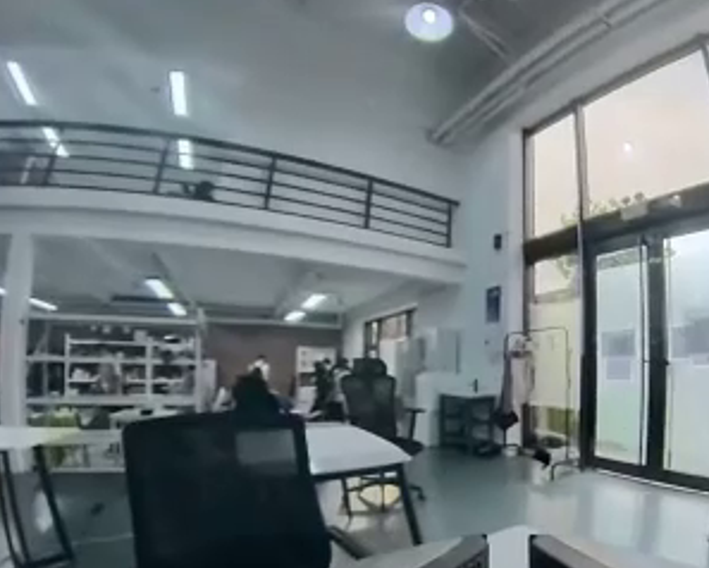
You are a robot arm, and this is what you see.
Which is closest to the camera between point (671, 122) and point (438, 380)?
point (671, 122)
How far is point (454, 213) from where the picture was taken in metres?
5.36 m
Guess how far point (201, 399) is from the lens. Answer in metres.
3.94 m
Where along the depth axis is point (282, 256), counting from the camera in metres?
4.41 m
